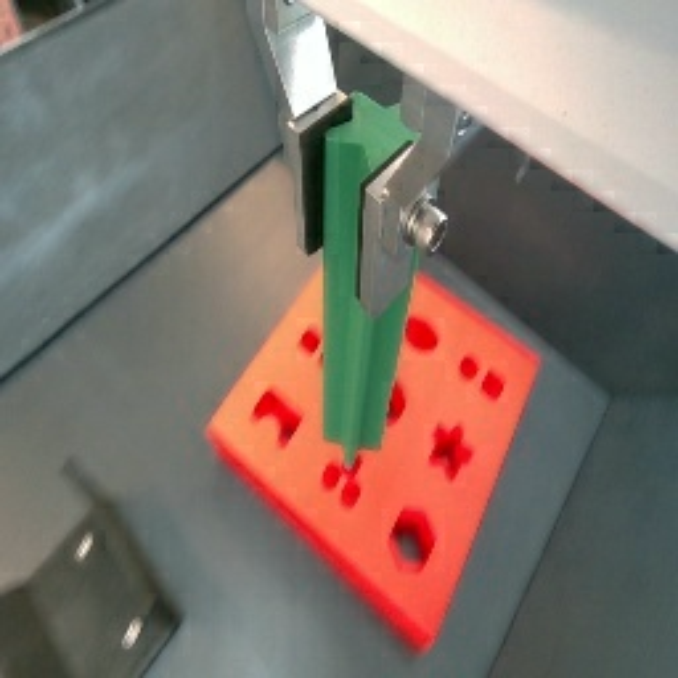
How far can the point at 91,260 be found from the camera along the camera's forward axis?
48.3 cm

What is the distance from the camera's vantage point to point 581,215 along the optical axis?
377mm

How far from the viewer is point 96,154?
0.48 meters

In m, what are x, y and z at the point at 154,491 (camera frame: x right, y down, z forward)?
(-0.171, 0.111, 0.399)

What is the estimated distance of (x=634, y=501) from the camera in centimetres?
35.4

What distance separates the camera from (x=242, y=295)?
0.50 metres

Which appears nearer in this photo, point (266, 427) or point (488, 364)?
point (266, 427)

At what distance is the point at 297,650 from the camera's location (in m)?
0.34

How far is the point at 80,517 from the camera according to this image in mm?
387

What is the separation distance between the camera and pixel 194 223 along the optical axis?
1.782 ft

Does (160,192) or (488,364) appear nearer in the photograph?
(488,364)

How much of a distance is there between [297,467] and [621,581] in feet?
0.87

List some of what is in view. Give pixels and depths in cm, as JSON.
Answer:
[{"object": "red board", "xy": [467, 499], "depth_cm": 34.9}]

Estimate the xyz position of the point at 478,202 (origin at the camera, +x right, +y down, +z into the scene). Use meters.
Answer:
(0.159, -0.111, 0.447)

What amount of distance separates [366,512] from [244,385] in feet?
0.47

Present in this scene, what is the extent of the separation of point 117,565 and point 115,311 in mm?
223

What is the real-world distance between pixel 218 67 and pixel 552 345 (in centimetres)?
49.7

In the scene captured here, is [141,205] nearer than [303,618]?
No
